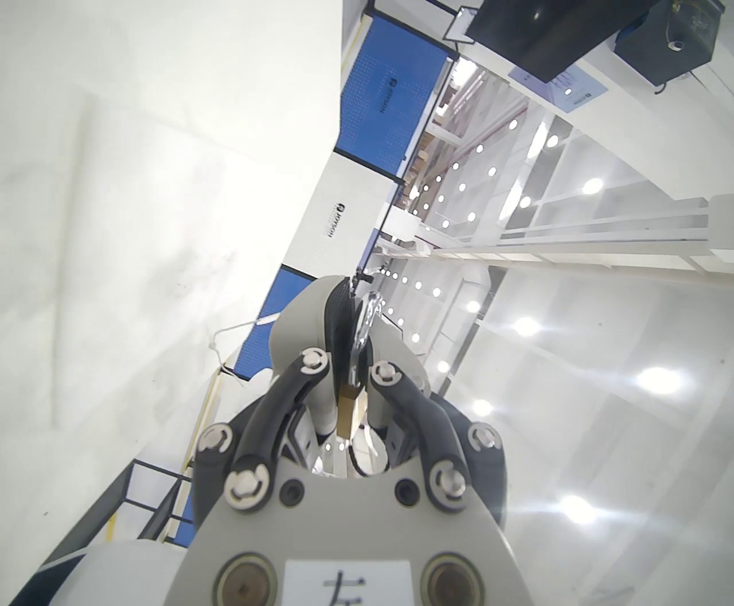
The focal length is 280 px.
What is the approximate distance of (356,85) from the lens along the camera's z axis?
273.8 cm

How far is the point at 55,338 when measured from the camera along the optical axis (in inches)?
5.35

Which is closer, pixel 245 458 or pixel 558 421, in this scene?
pixel 245 458

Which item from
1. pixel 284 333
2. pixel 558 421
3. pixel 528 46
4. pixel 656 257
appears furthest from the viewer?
pixel 558 421

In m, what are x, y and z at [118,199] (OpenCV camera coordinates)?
(-0.126, -0.055, 0.138)

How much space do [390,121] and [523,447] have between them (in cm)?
428.3

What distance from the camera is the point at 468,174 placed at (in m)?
5.85

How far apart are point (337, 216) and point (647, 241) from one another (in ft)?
10.41

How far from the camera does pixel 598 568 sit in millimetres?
2444

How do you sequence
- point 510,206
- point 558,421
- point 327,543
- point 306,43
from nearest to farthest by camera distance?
point 327,543 → point 306,43 → point 558,421 → point 510,206

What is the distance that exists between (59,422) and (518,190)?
5430 mm

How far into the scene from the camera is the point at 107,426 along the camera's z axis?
0.23 metres

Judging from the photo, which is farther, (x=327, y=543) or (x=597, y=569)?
(x=597, y=569)

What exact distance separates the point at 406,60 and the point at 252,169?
11.292ft

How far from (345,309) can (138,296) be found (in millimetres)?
170

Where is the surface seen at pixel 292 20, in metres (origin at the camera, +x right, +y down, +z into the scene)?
(-0.053, -0.234, 0.211)

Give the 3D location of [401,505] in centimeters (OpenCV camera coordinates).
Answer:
(1.0, 4.4, 5.8)

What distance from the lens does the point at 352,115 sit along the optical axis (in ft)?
9.16

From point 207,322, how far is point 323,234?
2.72 meters

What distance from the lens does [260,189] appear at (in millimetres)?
329

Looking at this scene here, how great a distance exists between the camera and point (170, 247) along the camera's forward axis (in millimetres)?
205

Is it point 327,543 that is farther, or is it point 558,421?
point 558,421

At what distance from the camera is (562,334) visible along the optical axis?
11.224ft
